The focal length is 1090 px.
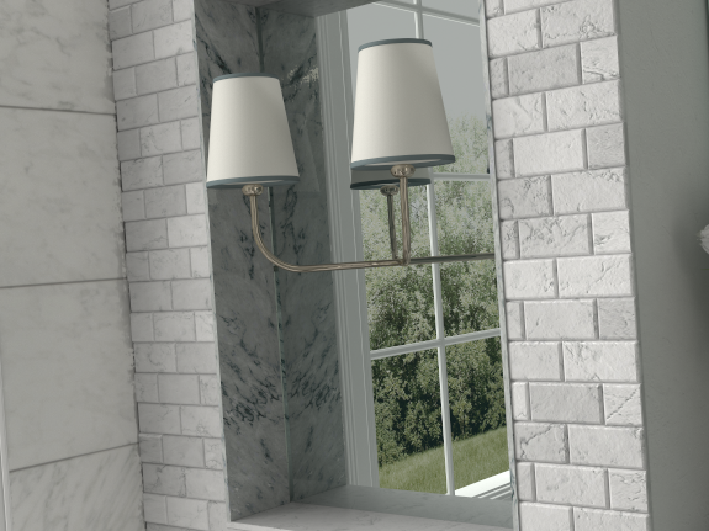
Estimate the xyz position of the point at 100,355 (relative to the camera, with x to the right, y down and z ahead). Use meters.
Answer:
(-0.55, 0.19, 2.37)

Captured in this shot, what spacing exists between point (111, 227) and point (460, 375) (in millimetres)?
853

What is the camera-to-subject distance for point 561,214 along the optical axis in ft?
5.70

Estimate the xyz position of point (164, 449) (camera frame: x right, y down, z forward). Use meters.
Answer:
(-0.41, 0.40, 2.38)

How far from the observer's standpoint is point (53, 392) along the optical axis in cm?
227

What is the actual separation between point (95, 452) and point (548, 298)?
3.62ft

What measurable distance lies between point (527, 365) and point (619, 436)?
7.6 inches

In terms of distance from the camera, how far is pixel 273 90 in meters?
2.08

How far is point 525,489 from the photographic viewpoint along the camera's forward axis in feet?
5.91

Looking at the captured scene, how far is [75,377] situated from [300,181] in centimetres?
66

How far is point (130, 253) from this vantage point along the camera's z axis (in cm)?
243

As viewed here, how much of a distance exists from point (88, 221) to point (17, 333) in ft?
0.96

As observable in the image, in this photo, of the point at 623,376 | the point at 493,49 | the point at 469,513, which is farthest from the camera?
the point at 469,513

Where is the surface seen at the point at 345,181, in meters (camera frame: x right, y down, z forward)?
(-0.02, -0.17, 2.26)

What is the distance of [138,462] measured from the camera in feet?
7.99

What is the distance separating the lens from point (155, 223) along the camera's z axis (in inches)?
93.0

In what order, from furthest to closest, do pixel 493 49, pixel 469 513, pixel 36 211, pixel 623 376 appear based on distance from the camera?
pixel 36 211 → pixel 469 513 → pixel 493 49 → pixel 623 376

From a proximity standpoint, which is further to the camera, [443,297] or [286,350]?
[286,350]

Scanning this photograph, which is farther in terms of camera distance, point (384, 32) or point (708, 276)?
point (384, 32)

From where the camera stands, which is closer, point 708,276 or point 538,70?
point 538,70

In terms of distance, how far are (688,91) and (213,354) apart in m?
1.07

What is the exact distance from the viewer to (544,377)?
1.77 metres

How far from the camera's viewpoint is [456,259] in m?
2.09
